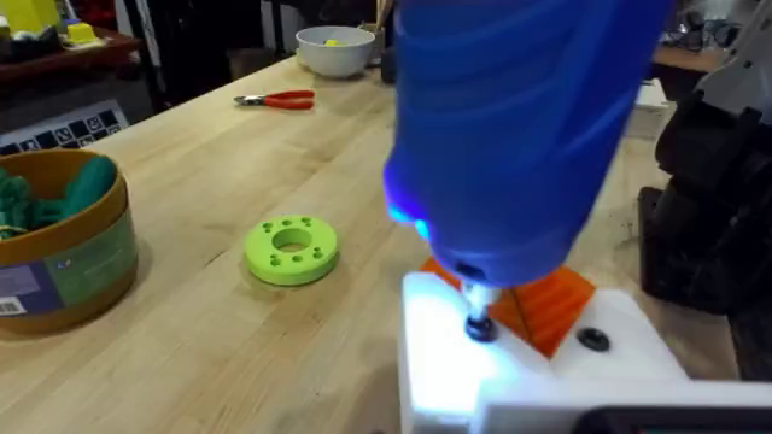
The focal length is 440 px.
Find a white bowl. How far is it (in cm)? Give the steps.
Pixel: (334, 48)
Edge pixels: (297, 51), (372, 51)
Size in pixels = 372 - 297 = 75 px
Real size ~ 14.2 cm
Depth = focal length * real size / size in pixels = 440 * 14.2 / 75 = 83.3 cm
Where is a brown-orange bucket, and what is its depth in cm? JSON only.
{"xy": [60, 248], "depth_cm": 31.0}
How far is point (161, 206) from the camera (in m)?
0.495
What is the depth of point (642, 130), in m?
0.686
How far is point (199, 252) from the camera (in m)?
0.434
